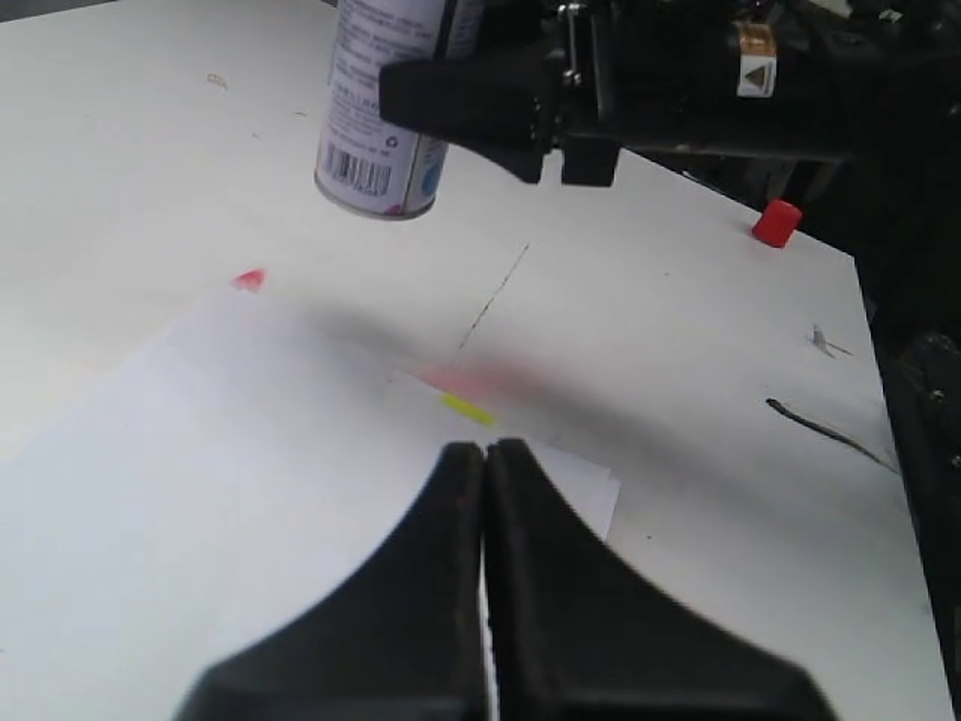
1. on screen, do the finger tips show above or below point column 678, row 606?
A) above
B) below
A)
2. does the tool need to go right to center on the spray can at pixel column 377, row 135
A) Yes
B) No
B)
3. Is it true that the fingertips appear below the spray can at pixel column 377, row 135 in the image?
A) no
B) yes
B)
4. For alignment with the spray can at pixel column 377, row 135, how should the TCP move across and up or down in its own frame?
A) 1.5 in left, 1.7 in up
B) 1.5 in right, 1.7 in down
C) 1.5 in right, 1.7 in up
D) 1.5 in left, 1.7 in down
A)
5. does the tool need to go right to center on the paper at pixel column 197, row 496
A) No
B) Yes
A)
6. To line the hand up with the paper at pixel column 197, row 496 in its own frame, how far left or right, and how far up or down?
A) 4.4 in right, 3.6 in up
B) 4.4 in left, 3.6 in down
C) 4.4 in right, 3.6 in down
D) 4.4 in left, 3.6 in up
B)
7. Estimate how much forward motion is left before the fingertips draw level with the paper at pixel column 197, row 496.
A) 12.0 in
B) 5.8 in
B)
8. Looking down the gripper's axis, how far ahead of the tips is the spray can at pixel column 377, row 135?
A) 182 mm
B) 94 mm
A)
